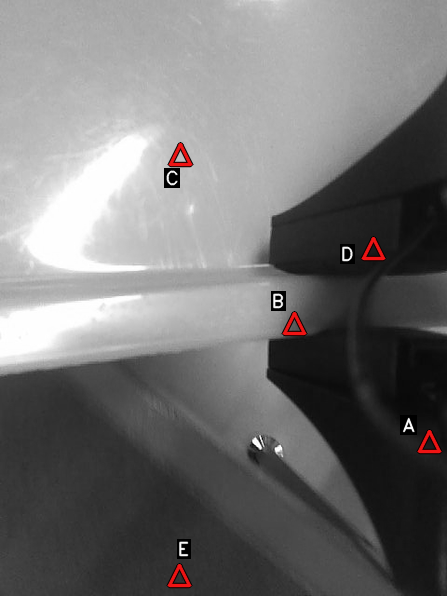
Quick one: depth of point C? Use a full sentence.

The distance from the camera to point C is 0.137 m.

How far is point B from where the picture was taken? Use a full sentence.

Point B has a depth from the camera of 0.101 m.

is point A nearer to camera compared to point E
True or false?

True.

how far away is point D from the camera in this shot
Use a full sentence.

The picture puts point D at a depth of 0.075 m.

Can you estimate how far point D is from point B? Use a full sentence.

Going straight from point B to point D covers 0.030 m.

